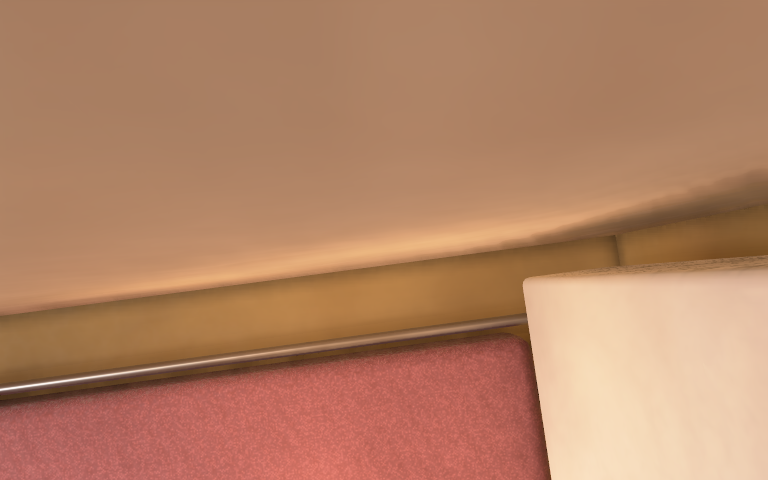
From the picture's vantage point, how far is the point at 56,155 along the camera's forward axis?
15.1 cm

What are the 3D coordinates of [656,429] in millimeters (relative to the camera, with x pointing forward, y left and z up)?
(622, -294, -204)

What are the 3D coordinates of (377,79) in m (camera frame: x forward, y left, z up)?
(0.126, 0.001, 0.035)

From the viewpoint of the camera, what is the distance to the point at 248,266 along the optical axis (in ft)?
2.46

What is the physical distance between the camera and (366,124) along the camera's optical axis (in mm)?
161

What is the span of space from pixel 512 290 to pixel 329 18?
142.8 cm

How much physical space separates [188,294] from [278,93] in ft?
4.67

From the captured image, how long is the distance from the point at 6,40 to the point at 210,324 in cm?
143.9

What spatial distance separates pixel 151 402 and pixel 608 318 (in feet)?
3.21

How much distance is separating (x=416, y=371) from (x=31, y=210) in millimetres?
1100

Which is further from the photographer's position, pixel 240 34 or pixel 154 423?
pixel 154 423

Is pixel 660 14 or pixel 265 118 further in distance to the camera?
pixel 265 118

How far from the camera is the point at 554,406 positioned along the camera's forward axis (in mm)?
999

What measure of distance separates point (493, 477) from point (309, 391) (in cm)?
43.8

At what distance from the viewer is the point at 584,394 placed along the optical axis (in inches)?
32.95

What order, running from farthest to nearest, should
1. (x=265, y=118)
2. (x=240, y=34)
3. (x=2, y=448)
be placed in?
(x=2, y=448) > (x=265, y=118) > (x=240, y=34)

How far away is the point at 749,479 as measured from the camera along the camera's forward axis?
46.7 centimetres

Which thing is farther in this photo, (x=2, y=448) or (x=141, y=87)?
(x=2, y=448)

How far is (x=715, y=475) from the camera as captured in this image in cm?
51.7

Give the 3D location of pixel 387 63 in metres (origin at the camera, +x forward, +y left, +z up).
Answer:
(0.118, -0.001, 0.036)

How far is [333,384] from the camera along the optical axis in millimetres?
1251

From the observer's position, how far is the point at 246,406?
49.02 inches

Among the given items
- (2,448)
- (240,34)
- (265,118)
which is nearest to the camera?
(240,34)
